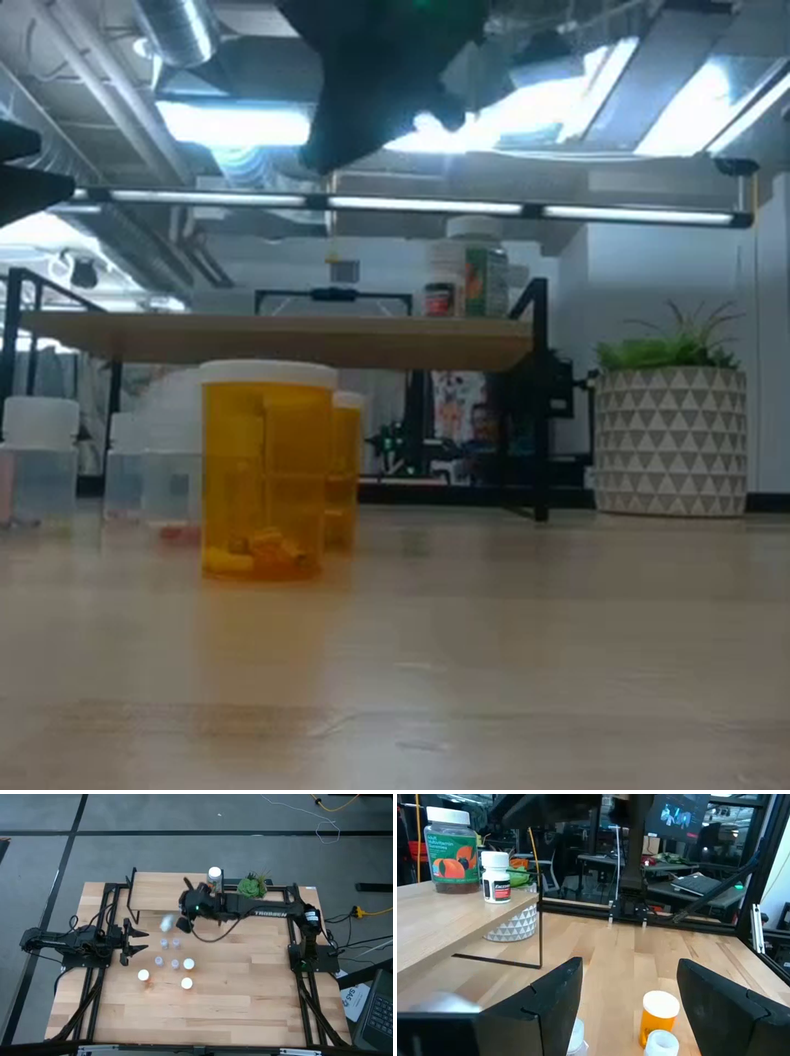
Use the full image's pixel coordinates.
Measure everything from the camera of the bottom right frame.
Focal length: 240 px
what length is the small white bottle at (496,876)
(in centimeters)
Looks like 6.9 centimeters.
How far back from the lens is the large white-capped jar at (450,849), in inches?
The camera is 12.8 inches from the large white-capped jar at (450,849).
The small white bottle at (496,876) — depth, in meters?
Depth: 0.316 meters.
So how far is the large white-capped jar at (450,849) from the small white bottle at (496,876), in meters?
They're about 0.081 meters apart.
